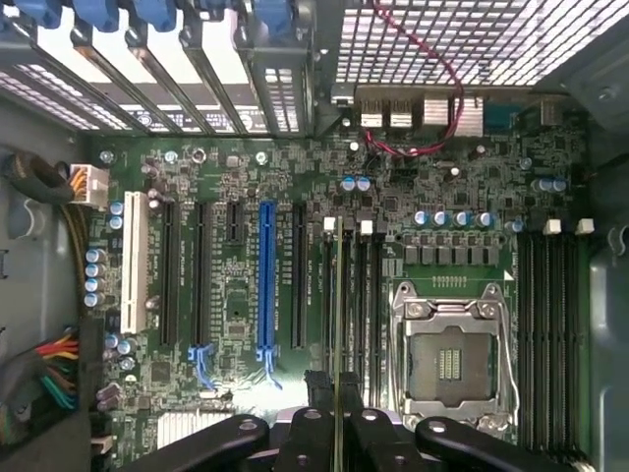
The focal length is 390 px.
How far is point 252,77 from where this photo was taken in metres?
0.164

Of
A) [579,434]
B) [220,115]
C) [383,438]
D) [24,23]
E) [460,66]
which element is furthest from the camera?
[579,434]

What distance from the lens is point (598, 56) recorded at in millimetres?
173

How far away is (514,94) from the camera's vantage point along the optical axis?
22.1 centimetres

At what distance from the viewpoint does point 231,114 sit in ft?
0.695

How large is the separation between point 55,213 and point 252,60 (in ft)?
0.510

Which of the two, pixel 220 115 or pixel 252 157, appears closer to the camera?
pixel 220 115

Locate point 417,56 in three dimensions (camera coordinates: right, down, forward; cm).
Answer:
(4.9, -8.7, 18.3)

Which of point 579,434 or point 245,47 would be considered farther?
point 579,434

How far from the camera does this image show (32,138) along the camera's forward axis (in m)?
0.205

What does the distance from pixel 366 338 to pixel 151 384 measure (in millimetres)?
138

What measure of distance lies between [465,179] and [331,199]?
0.286 feet

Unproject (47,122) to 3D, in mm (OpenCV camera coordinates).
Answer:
(-149, -66, 215)

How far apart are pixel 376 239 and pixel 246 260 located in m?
0.083

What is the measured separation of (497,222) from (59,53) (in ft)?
0.806

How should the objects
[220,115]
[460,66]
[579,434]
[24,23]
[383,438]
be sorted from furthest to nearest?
[579,434], [220,115], [460,66], [24,23], [383,438]

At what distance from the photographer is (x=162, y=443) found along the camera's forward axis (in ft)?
0.766

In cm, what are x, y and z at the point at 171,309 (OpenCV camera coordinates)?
(-9.0, 4.3, 24.3)

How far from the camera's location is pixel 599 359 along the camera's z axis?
9.45 inches

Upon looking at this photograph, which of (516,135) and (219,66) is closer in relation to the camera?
(219,66)

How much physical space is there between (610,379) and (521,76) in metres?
0.186

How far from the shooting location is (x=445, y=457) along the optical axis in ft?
0.286

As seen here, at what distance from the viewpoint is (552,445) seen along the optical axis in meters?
0.239
